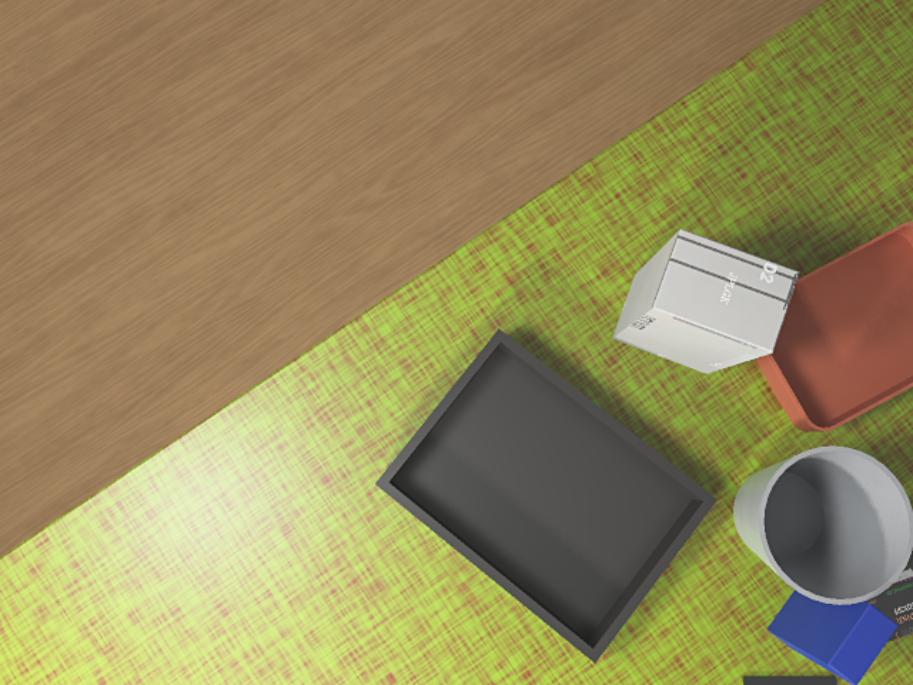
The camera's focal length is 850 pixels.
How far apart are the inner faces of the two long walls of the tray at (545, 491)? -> Around 5 inches.
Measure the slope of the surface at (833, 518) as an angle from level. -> Around 81 degrees.
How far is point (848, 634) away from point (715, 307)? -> Around 8 inches.
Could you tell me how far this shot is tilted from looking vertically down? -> Around 7 degrees.
